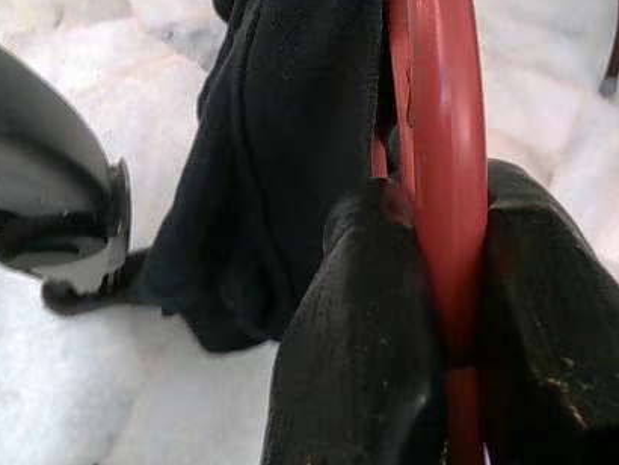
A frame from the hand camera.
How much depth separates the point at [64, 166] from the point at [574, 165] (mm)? 507
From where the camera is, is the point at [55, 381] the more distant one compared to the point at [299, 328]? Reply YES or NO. YES
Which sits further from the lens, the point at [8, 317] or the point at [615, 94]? point at [615, 94]
